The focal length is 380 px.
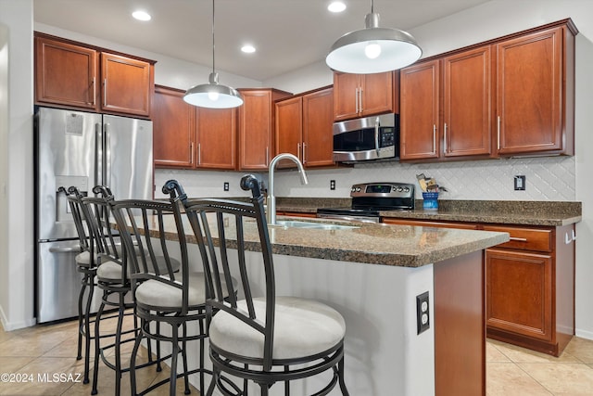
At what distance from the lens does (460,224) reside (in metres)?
2.85

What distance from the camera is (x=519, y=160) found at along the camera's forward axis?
3.13 metres

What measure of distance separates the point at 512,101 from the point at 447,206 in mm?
1097

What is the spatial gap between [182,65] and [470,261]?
169 inches

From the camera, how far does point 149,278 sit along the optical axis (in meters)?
1.49

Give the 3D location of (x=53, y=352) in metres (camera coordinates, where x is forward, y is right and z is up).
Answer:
(2.54, -1.63, -1.04)

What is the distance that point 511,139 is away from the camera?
9.45 ft

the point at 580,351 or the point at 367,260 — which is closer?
the point at 367,260

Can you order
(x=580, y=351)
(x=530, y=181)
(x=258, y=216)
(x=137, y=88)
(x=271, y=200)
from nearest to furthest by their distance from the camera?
(x=258, y=216)
(x=271, y=200)
(x=580, y=351)
(x=530, y=181)
(x=137, y=88)

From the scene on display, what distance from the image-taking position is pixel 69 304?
10.4 feet

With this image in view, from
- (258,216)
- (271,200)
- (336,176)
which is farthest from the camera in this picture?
(336,176)

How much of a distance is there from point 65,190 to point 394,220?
9.05ft

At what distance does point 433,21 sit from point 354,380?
3.50 m

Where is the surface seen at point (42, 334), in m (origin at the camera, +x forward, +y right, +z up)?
(2.87, -1.93, -1.03)

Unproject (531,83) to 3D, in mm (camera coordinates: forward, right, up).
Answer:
(2770, 1721, 842)

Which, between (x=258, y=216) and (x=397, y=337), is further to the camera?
(x=397, y=337)

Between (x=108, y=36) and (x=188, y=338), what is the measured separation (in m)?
3.67

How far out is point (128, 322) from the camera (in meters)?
3.12

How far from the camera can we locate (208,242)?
1.13 meters

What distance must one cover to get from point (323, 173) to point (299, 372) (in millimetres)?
3886

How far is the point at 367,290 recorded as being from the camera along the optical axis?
1.26 m

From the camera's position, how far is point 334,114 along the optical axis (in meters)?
4.11

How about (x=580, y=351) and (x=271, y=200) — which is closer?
(x=271, y=200)
